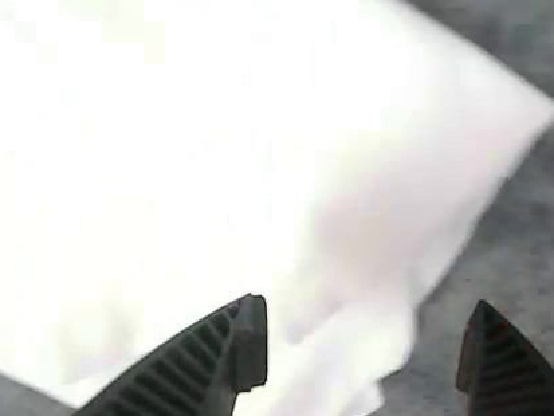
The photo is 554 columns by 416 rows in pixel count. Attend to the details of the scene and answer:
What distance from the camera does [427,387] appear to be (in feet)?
0.58

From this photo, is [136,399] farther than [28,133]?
No

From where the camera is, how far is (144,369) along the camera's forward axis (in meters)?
0.10

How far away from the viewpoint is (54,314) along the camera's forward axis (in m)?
0.17

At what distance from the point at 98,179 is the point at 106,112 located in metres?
0.02

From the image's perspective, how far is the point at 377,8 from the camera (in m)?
0.14

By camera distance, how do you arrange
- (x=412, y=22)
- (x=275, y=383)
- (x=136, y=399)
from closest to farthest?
(x=136, y=399), (x=412, y=22), (x=275, y=383)

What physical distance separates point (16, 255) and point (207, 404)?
9.1 centimetres

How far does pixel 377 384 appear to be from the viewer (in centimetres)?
17.6

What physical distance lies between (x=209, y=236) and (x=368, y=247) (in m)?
0.04

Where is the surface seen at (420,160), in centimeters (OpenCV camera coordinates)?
(3.6, -1.2, 15.1)

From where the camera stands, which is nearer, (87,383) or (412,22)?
(412,22)

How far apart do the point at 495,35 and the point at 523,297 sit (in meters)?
0.07

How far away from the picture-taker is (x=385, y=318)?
168mm

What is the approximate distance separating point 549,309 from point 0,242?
150 mm

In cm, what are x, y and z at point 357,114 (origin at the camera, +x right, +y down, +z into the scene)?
(2.0, -2.3, 14.8)

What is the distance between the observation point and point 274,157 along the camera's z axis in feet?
0.50

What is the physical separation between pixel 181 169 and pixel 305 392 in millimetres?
76

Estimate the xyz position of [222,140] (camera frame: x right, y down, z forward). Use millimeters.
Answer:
(-14, -17, 151)

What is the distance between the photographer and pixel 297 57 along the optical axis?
143mm

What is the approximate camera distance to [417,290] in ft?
0.54

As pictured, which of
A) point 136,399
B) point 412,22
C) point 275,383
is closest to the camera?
point 136,399

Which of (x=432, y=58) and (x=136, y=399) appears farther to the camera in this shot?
(x=432, y=58)
